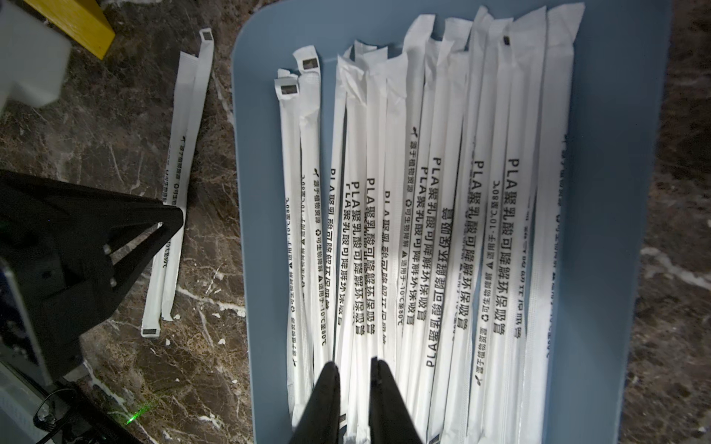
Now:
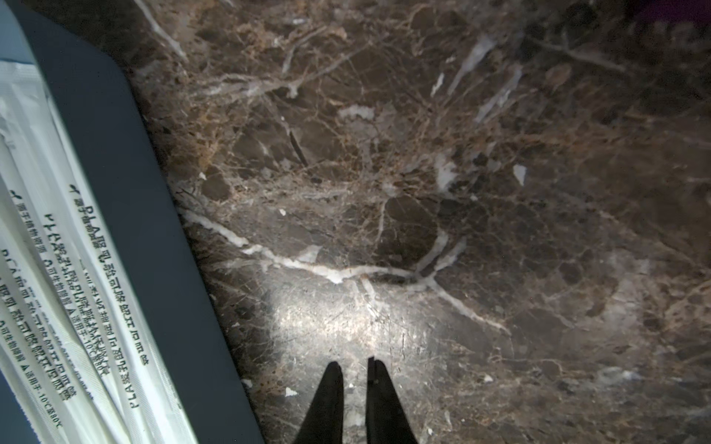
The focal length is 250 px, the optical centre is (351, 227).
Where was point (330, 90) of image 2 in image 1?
out of view
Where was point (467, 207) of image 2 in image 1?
out of view
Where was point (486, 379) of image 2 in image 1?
out of view
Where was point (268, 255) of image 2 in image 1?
[666, 263]
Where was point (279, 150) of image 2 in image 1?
out of view
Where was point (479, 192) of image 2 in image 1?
out of view
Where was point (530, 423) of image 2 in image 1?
out of view
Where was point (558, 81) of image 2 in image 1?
out of view
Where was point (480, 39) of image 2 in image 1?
out of view
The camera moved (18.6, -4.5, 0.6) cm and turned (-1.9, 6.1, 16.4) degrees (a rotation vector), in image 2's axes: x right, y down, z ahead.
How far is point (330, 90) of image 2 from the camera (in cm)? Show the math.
Match in image 1: out of view, so can't triangulate
Depth ≈ 11.2 cm
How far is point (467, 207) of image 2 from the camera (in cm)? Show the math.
Match in image 1: out of view, so can't triangulate
Depth ≈ 11.3 cm
